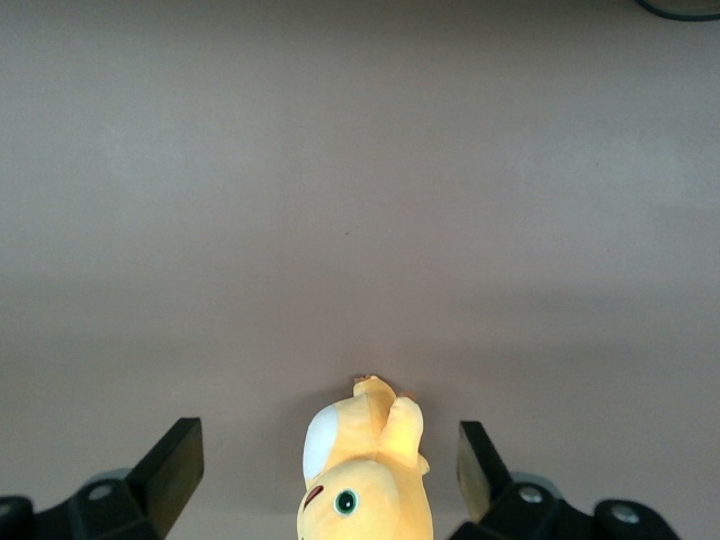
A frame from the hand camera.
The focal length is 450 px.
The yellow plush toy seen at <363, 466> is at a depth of 409 mm.
